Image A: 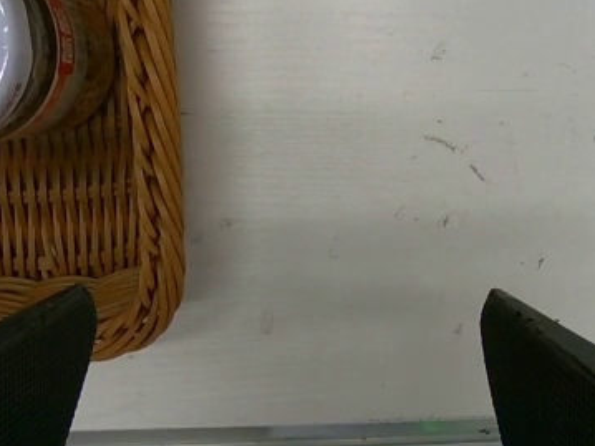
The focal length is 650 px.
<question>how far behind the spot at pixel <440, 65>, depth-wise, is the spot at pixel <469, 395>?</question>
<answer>46 millimeters</answer>
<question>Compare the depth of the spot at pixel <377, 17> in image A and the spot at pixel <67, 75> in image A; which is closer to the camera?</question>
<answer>the spot at pixel <67, 75> in image A</answer>
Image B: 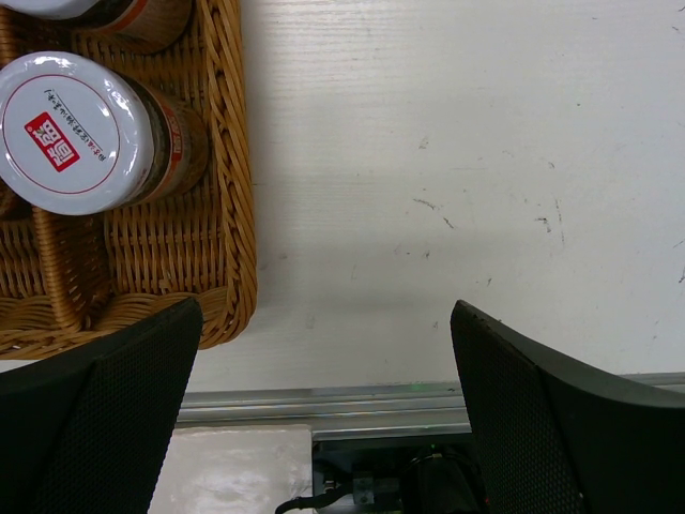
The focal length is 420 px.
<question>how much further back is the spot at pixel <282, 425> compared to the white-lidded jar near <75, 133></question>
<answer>171 millimeters</answer>
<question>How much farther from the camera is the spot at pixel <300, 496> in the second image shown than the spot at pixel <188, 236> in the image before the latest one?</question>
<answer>49 millimeters</answer>
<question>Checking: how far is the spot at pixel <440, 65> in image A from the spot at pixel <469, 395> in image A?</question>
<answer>163 millimeters</answer>
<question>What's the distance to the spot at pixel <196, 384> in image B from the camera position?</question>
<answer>315 millimeters</answer>
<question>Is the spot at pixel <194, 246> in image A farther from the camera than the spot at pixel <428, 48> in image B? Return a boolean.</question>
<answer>true</answer>
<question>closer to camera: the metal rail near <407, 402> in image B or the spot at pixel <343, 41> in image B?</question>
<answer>the spot at pixel <343, 41> in image B</answer>
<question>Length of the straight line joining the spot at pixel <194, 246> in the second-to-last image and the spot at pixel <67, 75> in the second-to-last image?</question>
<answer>108 millimeters</answer>
